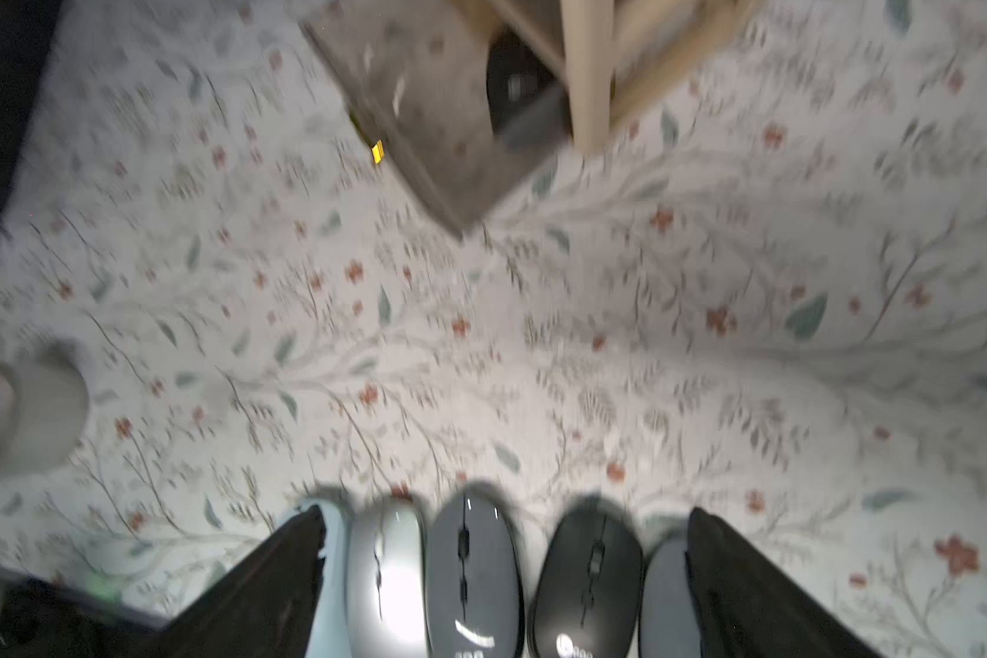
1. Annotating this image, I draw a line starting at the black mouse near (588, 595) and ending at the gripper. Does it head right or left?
left
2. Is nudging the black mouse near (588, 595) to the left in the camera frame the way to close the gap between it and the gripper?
yes
